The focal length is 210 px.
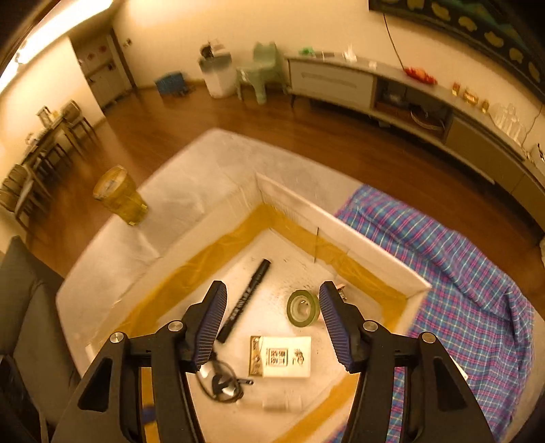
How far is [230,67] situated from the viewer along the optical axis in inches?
61.01

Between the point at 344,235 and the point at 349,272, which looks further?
the point at 349,272

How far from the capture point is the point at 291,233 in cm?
28.0

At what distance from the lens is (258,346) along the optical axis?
0.222 meters

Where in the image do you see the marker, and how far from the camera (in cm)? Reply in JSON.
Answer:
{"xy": [245, 301], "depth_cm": 26.9}

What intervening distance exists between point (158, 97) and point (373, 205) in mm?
3383

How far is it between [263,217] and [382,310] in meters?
0.208

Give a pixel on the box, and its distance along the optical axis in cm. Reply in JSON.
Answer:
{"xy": [339, 225], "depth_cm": 18.7}

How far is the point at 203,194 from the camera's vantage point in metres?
0.404

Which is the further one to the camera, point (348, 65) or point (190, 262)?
point (348, 65)

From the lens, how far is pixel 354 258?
206 millimetres

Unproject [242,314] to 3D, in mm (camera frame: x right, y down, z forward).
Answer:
(-41, 113, 269)

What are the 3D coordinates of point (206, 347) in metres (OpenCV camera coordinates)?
(-0.028, 0.049, 0.075)

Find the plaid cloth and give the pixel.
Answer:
[460, 279]

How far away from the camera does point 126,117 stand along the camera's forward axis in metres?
2.218

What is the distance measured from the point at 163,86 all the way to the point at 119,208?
2.976 metres

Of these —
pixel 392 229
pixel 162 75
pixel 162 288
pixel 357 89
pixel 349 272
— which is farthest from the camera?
pixel 162 75

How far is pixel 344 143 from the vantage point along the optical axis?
3.768ft

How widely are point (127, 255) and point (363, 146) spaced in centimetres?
127.2

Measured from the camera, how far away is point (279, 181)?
1.298 ft
